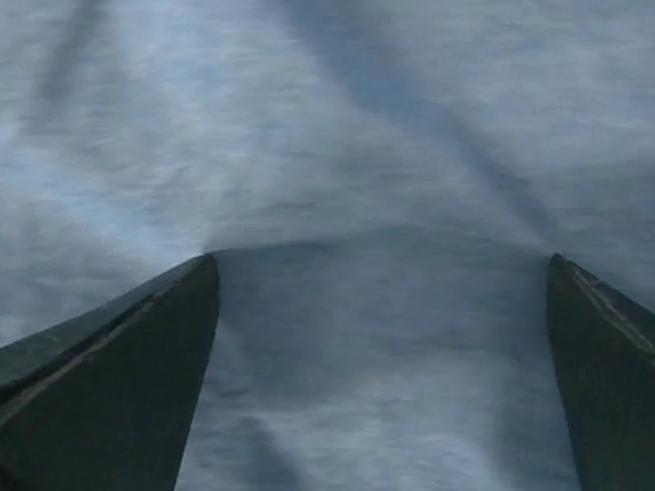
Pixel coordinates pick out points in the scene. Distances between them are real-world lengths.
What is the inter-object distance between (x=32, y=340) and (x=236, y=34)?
0.260ft

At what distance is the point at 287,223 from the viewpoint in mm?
149

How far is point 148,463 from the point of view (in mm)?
121

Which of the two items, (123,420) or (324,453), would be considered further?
(324,453)

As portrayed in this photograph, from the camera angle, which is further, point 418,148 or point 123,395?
point 418,148

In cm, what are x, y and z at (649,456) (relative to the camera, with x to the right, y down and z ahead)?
(4.5, 3.0, 8.8)

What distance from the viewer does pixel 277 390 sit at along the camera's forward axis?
0.159 m

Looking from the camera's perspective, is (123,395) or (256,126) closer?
(123,395)

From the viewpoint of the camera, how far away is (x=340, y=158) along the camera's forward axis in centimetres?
14.7

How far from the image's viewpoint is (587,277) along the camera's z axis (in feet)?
0.418

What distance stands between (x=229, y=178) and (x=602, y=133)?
0.281ft

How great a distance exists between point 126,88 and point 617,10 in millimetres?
112

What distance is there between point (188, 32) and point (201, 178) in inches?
1.30

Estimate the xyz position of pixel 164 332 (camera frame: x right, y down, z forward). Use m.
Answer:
(-0.030, 0.016, 0.126)

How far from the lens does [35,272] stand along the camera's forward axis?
162 millimetres

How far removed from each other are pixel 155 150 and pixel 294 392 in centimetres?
6.5

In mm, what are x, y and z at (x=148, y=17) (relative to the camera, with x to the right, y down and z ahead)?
(-40, -52, 148)

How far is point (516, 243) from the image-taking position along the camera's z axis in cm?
14.8

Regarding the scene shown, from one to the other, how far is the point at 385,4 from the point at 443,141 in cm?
3.5

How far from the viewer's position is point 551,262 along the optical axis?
0.476 feet

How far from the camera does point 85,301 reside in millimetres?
162
